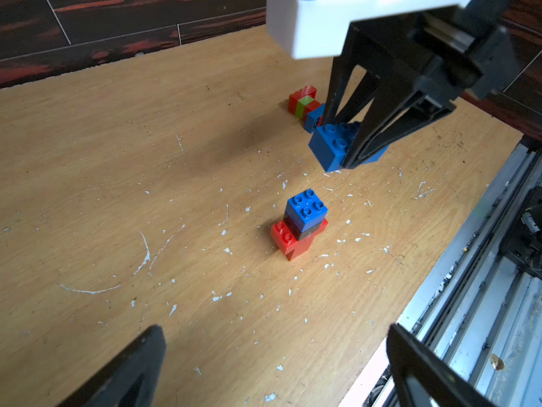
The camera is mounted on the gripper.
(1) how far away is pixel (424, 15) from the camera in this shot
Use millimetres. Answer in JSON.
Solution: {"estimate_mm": 125}
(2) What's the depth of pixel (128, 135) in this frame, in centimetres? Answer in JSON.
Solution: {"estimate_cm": 38.8}
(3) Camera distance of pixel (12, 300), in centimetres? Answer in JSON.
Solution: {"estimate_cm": 24.3}
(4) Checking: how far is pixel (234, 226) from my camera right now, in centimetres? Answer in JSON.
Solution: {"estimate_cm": 32.2}
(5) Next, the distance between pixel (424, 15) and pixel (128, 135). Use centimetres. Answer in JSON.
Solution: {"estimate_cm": 42.1}
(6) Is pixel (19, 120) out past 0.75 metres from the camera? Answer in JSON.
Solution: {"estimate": false}
